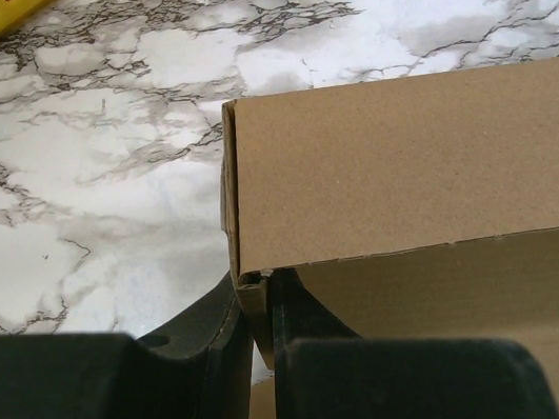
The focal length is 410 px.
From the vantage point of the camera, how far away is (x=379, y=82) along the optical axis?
0.334ft

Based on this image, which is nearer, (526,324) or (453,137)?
(453,137)

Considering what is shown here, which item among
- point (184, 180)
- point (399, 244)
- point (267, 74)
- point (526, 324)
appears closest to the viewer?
point (399, 244)

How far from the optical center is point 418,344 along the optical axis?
33mm

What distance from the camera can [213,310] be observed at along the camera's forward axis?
0.309 ft

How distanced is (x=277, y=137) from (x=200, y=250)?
0.332 ft

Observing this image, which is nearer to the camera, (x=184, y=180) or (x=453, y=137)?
(x=453, y=137)

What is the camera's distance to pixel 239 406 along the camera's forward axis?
0.101 metres

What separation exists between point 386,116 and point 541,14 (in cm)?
20.1

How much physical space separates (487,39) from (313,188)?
19.4cm

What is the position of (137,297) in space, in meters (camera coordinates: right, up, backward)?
(-0.061, -0.038, -0.178)

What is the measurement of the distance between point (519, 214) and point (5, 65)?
0.266m

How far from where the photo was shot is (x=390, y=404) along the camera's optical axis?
30 mm

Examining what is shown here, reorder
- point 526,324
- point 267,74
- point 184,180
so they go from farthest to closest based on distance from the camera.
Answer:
point 267,74 → point 184,180 → point 526,324

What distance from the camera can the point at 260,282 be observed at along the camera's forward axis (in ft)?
0.286

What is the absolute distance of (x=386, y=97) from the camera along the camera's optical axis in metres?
0.099

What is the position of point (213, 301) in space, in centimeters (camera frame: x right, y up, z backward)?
(-1.6, -2.2, -10.0)

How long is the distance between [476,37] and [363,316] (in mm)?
166

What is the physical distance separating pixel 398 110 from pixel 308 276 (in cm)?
9.3

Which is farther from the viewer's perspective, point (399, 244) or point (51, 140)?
point (51, 140)

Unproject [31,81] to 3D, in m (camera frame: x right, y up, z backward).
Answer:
(-0.137, 0.070, -0.227)

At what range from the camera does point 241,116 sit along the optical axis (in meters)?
0.102

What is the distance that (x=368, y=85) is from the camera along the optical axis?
102 millimetres
